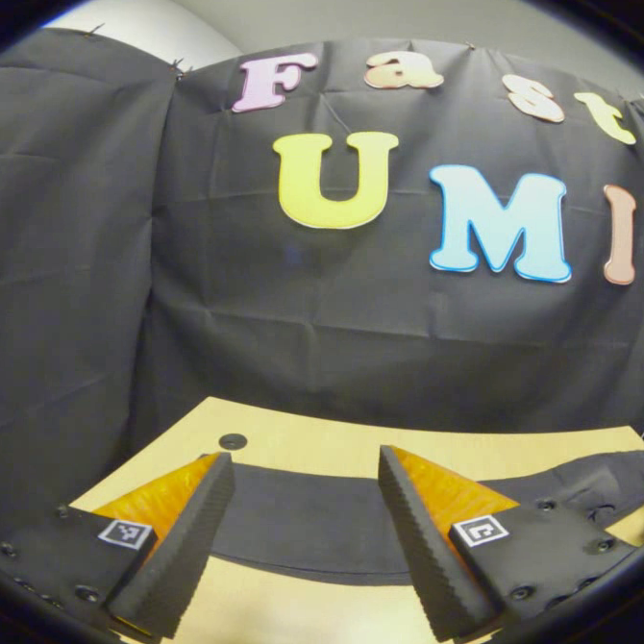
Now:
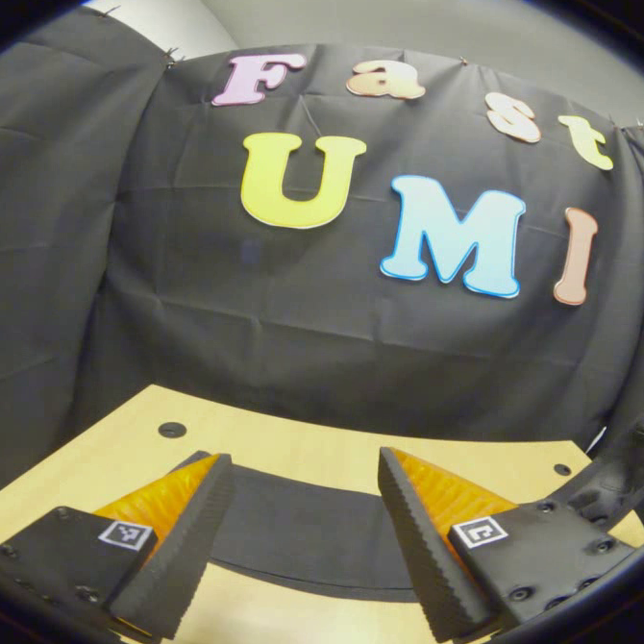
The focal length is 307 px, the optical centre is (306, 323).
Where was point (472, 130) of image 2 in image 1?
[498, 114]
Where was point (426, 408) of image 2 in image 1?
[487, 402]
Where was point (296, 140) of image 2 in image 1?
[326, 139]
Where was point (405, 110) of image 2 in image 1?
[428, 99]
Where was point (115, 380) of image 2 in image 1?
[171, 395]
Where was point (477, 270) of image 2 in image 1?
[527, 256]
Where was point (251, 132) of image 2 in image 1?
[279, 135]
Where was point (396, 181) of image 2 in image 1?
[434, 172]
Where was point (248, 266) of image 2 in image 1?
[296, 271]
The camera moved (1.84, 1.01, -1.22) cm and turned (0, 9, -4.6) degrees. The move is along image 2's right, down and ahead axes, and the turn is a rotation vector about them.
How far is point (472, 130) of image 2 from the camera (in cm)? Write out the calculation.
In image 1: (498, 114)
Lens distortion: too large to triangulate
Depth ~ 72.0 cm
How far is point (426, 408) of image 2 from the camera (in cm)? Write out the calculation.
In image 1: (487, 402)
Lens distortion: too large to triangulate
Depth ~ 83.2 cm
